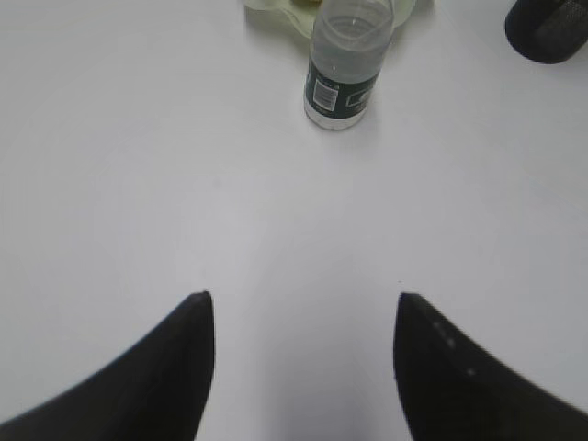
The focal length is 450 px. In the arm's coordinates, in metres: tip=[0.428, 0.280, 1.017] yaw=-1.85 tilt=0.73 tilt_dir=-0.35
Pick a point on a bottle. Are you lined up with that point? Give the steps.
Bottle: pixel (352, 32)
Where the gripper would land if lowered vertically: (279, 362)
Error right in the picture: about 0.043 m
Error up in the picture: about 0.211 m
Picture right, in the arm's axes = (cos(yaw), sin(yaw)) = (cos(-1.85), sin(-1.85)) = (-0.276, -0.961)
Picture up, in the arm's axes = (-sin(yaw), cos(yaw)) = (0.961, -0.276)
Move = error right * picture right + error up * picture up = 0.043 * (-0.276, -0.961) + 0.211 * (0.961, -0.276) = (0.191, -0.100) m
Target = tip + move = (0.428, 0.280) + (0.191, -0.100) = (0.619, 0.180) m
Distance to move = sqrt(0.191^2 + (-0.100)^2) = 0.216 m
Lined up (within 0.02 m)? 0.216 >= 0.02, so no
